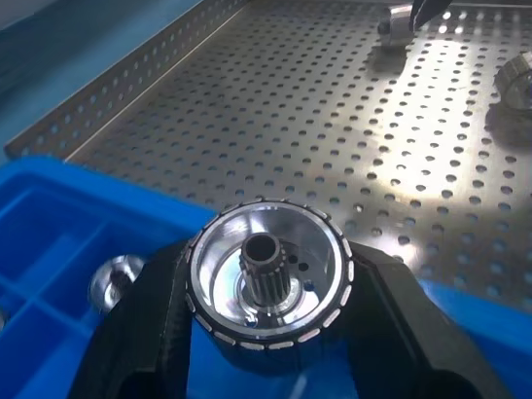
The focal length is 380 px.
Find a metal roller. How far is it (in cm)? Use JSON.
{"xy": [271, 265], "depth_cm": 7.7}
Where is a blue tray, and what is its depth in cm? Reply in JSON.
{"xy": [31, 241], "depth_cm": 20.9}
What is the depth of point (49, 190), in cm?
20.1
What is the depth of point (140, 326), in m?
0.067
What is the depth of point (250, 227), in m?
0.096
